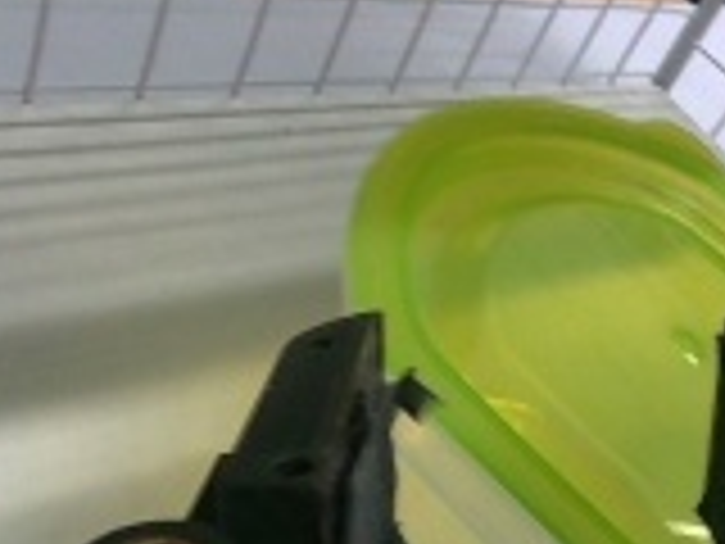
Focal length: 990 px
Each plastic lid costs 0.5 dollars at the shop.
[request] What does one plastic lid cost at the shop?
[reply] 0.5 dollars
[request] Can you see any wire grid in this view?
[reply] Yes, at the top
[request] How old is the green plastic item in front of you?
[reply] Can't tell from the photo
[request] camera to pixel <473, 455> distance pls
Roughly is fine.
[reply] 103 mm.
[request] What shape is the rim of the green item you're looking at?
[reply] Its rim is curved and rounded, like an oval.
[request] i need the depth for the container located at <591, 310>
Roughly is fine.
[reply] 157 mm.
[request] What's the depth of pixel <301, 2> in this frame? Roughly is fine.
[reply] 307 mm.
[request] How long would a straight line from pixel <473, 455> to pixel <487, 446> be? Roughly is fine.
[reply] 2 mm.
